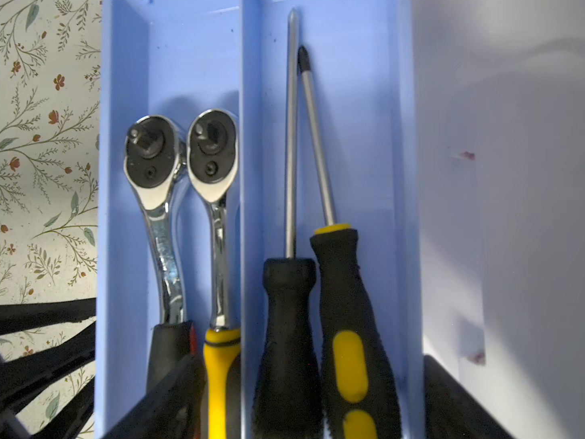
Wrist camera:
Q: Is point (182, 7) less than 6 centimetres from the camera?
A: Nope.
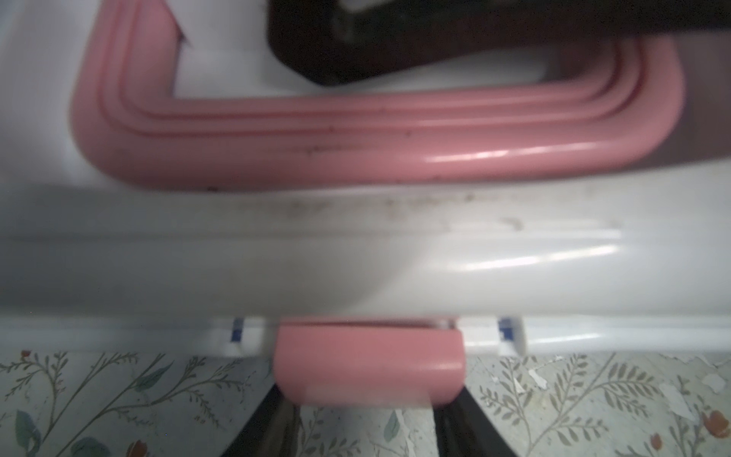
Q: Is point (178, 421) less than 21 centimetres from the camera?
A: Yep.
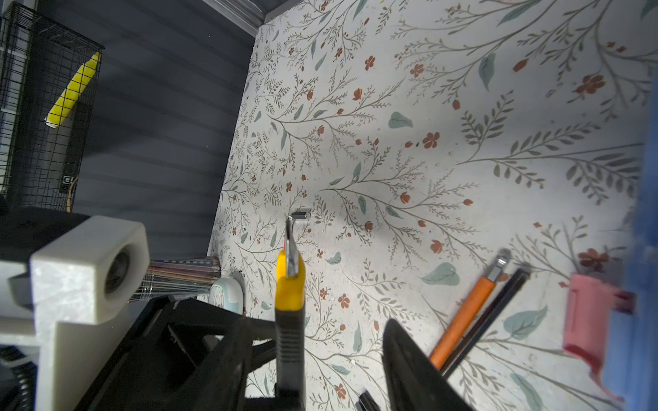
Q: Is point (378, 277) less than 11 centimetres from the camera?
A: Nope.
